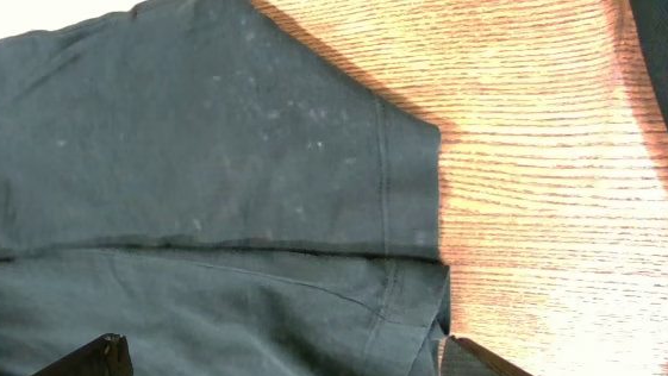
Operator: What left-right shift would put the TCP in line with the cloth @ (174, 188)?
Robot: 6.1 centimeters to the left
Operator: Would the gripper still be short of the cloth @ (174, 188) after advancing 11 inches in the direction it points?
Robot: Nope
